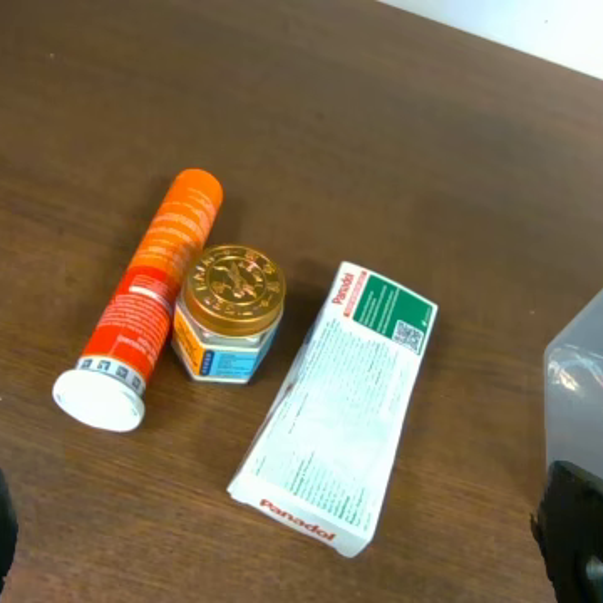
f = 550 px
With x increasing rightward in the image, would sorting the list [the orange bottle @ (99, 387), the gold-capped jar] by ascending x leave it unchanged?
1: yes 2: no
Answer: 1
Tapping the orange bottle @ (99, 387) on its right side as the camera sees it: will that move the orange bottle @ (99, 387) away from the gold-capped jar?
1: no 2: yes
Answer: 2
